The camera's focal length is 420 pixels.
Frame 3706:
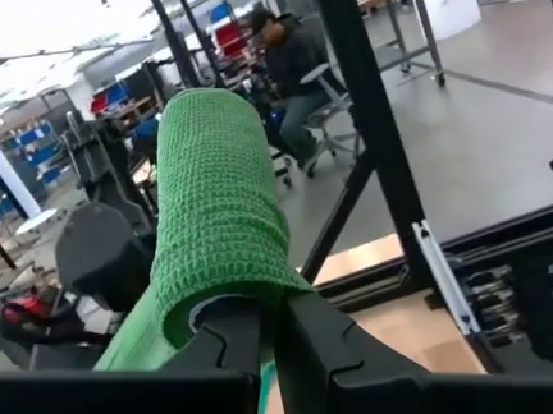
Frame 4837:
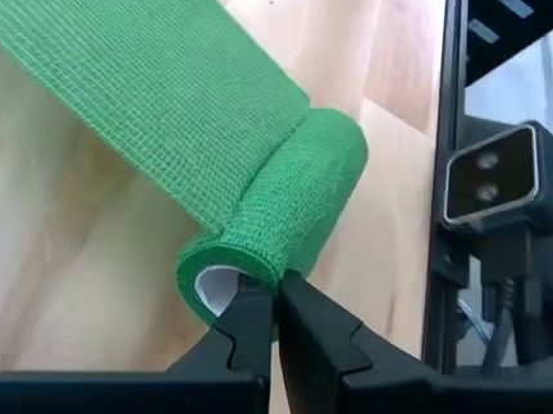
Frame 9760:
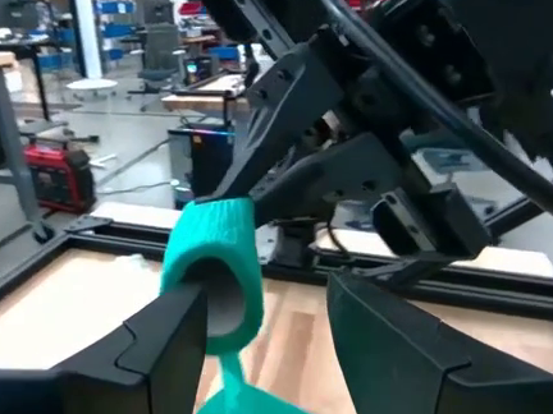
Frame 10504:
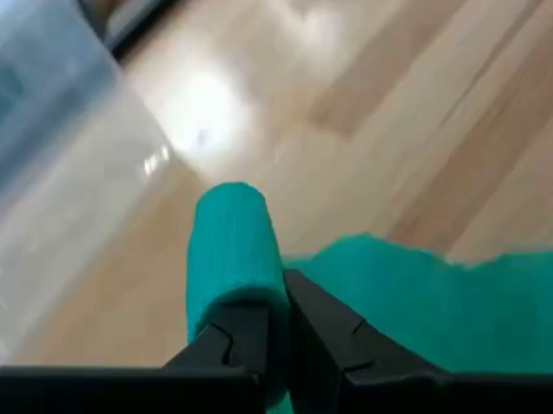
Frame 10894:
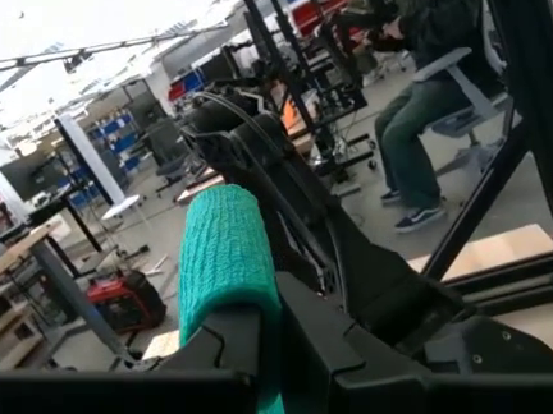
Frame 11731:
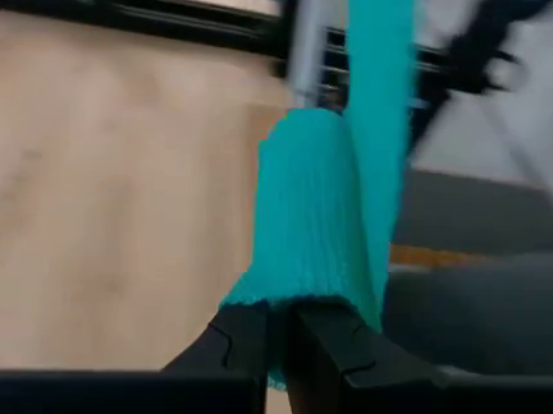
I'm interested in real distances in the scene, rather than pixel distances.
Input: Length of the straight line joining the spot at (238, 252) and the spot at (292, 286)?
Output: Roughly 0.22 m in a straight line.
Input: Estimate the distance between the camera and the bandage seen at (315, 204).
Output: Its depth is about 0.11 m.
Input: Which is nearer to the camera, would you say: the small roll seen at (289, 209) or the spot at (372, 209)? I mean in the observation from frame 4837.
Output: That's the small roll seen at (289, 209).
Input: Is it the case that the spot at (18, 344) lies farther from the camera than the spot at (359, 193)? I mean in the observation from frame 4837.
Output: nope
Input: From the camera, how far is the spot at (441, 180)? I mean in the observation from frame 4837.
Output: About 0.23 m.
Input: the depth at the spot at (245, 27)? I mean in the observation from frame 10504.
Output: It's roughly 0.41 m from the lens.
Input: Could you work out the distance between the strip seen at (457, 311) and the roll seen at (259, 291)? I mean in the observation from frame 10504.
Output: I get 0.15 m.
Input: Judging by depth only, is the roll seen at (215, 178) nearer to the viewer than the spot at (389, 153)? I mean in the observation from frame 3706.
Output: yep
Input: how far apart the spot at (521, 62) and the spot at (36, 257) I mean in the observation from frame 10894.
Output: They're about 2.32 m apart.
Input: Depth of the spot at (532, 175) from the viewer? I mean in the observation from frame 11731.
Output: Its depth is about 2.00 m.
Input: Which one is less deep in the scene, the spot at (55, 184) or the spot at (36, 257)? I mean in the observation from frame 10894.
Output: That would be the spot at (36, 257).
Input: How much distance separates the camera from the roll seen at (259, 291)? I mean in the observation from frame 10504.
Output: The depth is 0.08 m.
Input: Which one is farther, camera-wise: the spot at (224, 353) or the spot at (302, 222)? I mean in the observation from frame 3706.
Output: The spot at (302, 222) is further.
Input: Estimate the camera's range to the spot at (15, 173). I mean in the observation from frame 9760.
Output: Approximately 2.04 m.
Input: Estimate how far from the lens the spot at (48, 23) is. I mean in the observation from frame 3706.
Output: About 4.43 m.
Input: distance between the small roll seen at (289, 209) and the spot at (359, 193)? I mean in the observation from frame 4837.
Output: The distance is about 0.10 m.
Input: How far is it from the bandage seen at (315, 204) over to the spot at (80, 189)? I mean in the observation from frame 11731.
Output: That's roughly 0.26 m.
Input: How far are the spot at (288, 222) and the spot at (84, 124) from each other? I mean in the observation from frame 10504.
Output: My estimate is 0.15 m.
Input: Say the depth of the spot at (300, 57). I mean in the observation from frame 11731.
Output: I'd estimate 0.46 m.
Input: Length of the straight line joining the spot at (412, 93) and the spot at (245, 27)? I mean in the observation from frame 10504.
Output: ~0.20 m
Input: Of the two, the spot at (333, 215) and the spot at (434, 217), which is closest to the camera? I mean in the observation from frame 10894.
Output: The spot at (333, 215) is nearer the lens.
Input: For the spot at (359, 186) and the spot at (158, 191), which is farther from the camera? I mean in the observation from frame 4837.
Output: The spot at (359, 186), it's more distant.
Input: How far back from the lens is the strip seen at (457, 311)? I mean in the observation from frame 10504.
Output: 0.20 m.
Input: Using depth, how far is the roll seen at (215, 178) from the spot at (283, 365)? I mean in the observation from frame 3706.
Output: Around 0.05 m.
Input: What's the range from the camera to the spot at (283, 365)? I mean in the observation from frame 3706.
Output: 0.09 m.
